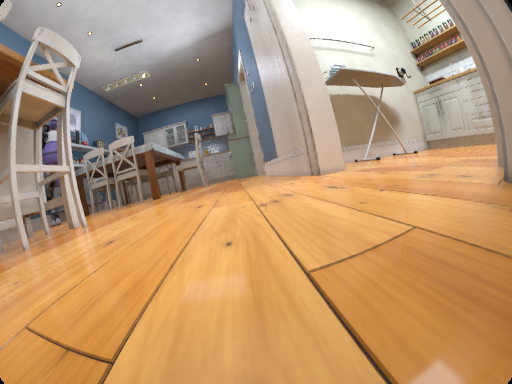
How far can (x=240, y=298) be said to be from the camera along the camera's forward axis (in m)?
0.11

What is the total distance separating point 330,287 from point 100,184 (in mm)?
3083

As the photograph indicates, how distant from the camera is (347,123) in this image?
1.82 metres

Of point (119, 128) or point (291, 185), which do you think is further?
point (119, 128)

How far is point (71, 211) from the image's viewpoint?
28.19 inches

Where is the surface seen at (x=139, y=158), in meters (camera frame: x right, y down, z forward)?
(-1.946, -0.560, 2.743)

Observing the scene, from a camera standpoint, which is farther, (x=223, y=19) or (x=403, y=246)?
(x=223, y=19)

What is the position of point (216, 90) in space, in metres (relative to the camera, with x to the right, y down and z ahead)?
(-1.328, -3.413, 5.698)

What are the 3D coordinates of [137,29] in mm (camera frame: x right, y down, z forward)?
(-2099, -2878, 2020)

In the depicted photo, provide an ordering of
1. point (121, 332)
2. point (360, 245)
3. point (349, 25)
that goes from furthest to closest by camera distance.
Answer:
point (349, 25), point (360, 245), point (121, 332)

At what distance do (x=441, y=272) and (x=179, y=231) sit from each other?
0.37 meters

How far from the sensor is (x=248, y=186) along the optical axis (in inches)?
47.33

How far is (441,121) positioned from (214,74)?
533.8cm

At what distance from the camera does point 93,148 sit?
3.06 meters

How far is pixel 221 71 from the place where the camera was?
4.53 m

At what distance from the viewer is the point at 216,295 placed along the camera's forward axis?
121mm

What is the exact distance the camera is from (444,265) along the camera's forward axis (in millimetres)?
75

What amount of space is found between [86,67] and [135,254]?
4.77 meters

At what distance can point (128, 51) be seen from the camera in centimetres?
248.3

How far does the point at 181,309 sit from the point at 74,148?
14.551ft

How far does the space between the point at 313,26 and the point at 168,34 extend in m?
2.69

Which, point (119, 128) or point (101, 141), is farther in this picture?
point (119, 128)

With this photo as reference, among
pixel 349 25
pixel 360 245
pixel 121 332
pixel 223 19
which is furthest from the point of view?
pixel 223 19
